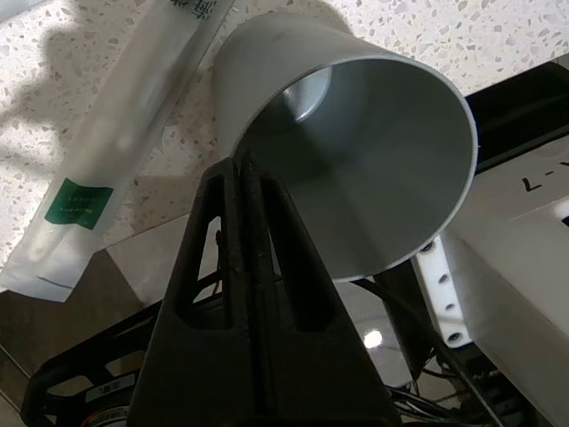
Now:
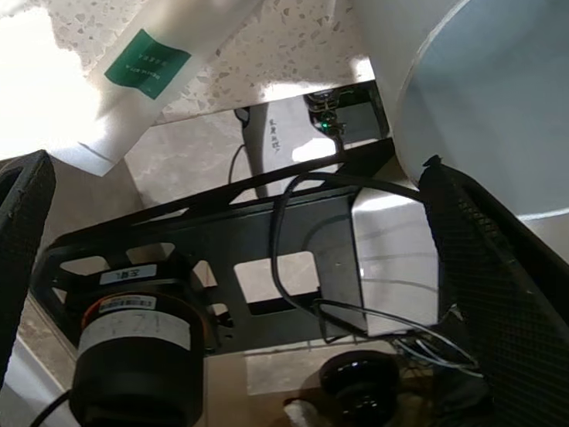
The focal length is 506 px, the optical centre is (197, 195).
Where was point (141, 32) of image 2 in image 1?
[66, 180]
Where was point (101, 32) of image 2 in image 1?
[37, 184]
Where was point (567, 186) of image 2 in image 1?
[390, 249]
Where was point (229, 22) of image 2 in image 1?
[137, 158]
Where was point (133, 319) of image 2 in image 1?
out of view
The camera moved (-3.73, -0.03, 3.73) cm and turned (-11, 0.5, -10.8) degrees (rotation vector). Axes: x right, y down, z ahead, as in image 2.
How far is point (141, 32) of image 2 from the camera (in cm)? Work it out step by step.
Same point in image 1: (66, 180)
Lens distortion: small
With the camera's turn undone = (66, 180) rotated by (11, -0.5, 10.8) degrees = (72, 56)
Disparity in x = 72 - 141 = -69 px
Pixels from centre = 72 - 197 = -125 px
Depth = (focal length * move right - pixels from centre * move ahead) / disparity = (506 * (-3.73) - (-125) * 3.73) / (-69) = (-1887.38 - (-466.25)) / (-69) = -1421.13 / (-69) = 20.6 cm
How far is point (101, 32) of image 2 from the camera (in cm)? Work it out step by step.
Same point in image 1: (37, 184)
Lens distortion: small
With the camera's turn undone = (37, 184) rotated by (11, -0.5, 10.8) degrees = (42, 54)
Disparity in x = 42 - 101 = -59 px
Pixels from centre = 42 - 197 = -155 px
Depth = (focal length * move right - pixels from centre * move ahead) / disparity = (506 * (-3.73) - (-155) * 3.73) / (-59) = (-1887.38 - (-578.15)) / (-59) = -1309.23 / (-59) = 22.2 cm
